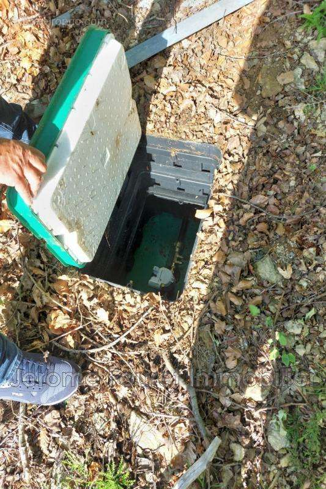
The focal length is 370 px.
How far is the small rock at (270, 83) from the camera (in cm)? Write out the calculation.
Endpoints: (265, 64), (272, 97)
Real size ≈ 20.7 cm
Size in pixels = sqrt((272 - 265)^2 + (97 - 64)^2) = 34 px
Depth = focal length * real size / size in pixels = 370 * 20.7 / 34 = 225.3 cm
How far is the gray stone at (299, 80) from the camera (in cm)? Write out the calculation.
Endpoints: (298, 67), (300, 90)
Real size ≈ 14.2 cm
Size in pixels = sqrt((300 - 298)^2 + (90 - 67)^2) = 23 px
Depth = focal length * real size / size in pixels = 370 * 14.2 / 23 = 228.4 cm
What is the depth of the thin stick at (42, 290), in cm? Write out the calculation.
Endpoints: (22, 267), (70, 312)
Real size ≈ 38.4 cm
Size in pixels = sqrt((70 - 22)^2 + (312 - 267)^2) = 66 px
Depth = focal length * real size / size in pixels = 370 * 38.4 / 66 = 215.3 cm
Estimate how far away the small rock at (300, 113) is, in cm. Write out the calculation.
Endpoints: (301, 103), (302, 122)
Real size ≈ 11.5 cm
Size in pixels = sqrt((302 - 301)^2 + (122 - 103)^2) = 19 px
Depth = focal length * real size / size in pixels = 370 * 11.5 / 19 = 223.9 cm
